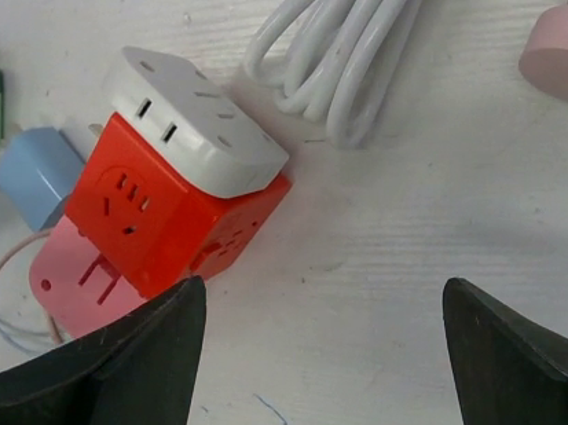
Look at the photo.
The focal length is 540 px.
If the photo were rotated a quarter turn counterclockwise, would the socket near column 167, row 218 end up nearer the bottom or top?
Answer:
bottom
Suppose the socket near column 167, row 218 moved straight down the image without any sideways drift. Would it end up in the left half of the frame?
Answer:
yes
